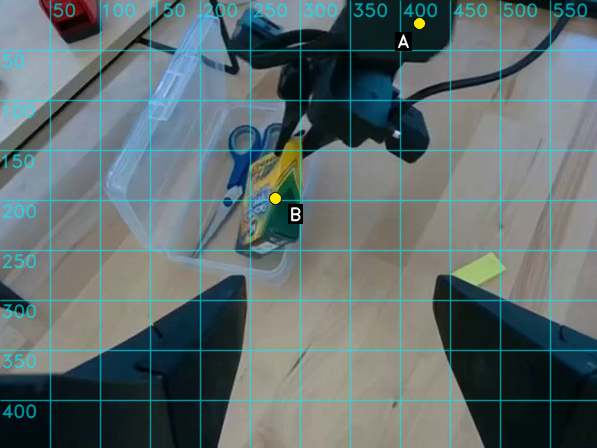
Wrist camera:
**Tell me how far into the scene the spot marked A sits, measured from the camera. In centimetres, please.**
22.1 centimeters.

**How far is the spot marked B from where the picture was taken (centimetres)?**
36.3 centimeters.

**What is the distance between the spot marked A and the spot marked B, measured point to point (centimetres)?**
18.9 centimeters.

